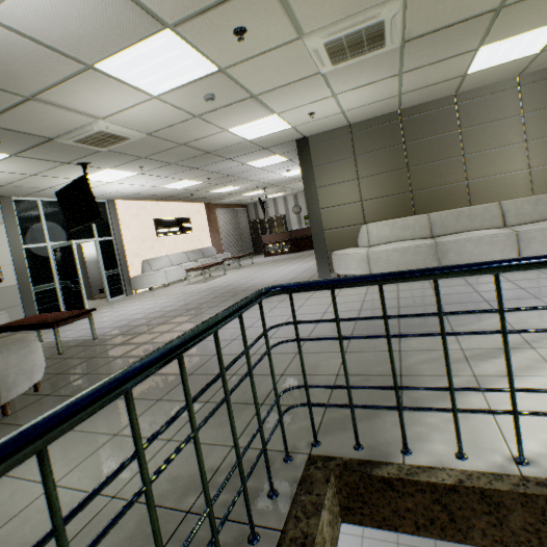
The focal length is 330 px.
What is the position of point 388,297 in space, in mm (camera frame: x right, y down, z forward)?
(1731, 355, 5173)

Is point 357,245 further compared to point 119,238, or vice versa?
point 119,238

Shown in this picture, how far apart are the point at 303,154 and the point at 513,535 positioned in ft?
23.4

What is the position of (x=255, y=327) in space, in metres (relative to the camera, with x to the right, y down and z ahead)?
(-0.27, 0.75, 4.80)

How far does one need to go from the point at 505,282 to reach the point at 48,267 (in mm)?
10129

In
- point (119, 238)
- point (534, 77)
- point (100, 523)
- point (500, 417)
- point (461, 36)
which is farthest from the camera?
point (119, 238)

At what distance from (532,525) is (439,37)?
15.8 feet

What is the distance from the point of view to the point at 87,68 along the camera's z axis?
3247 mm

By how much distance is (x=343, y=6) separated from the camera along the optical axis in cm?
307

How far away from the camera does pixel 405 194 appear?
7.04m

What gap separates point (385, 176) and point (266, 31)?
4.60 metres

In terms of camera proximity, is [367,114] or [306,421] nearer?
[306,421]

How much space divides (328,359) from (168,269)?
970 centimetres

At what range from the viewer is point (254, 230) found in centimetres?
2103

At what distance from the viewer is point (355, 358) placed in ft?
10.5

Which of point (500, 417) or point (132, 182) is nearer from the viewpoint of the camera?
point (500, 417)

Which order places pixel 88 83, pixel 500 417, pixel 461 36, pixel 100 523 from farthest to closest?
pixel 461 36 → pixel 88 83 → pixel 500 417 → pixel 100 523

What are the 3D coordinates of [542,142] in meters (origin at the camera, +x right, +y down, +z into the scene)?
(4.86, -2.39, 6.14)

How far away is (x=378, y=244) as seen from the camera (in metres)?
7.16

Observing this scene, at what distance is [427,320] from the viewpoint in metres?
3.89

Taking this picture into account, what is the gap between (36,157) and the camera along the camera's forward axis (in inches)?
217

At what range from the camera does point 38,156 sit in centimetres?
548

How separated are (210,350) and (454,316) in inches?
112
